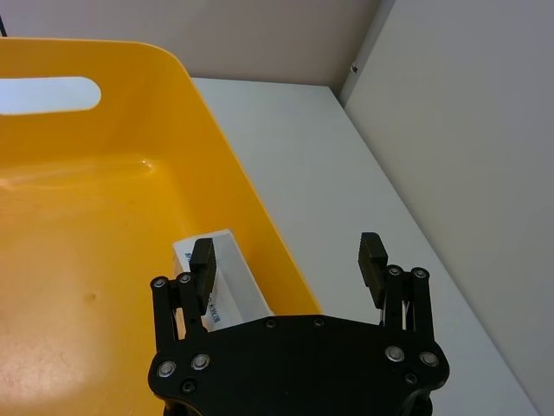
Checking: how far is the surface at 498,286 from my camera right now?
1: 615 mm
2: 351 mm
3: 1078 mm
2
Is the surface at 97,307 or is the surface at 468,132 the farther one from the camera?
1: the surface at 97,307
2: the surface at 468,132
2
i need the depth for the surface at 389,165
1: 1205 mm
2: 1920 mm
3: 475 mm
4: 756 mm
3
How far into the scene is the surface at 112,48, counting from the camera?
1: 251 mm
2: 497 mm
1
Tell me the distance from the viewpoint to the surface at 5,224.
1: 844 mm
2: 377 mm
3: 564 mm
4: 252 mm
4
What's the distance from my viewpoint to the surface at 407,88?
1: 947 mm
2: 439 mm
3: 2043 mm
2
How much distance lies between the surface at 5,224 and the surface at 468,132, point to point?
1: 438 mm
2: 120 mm
3: 836 mm
4: 230 mm
1
I'm wondering how far the surface at 498,286 is from the surface at 389,165.
1: 202 mm
2: 106 mm
1
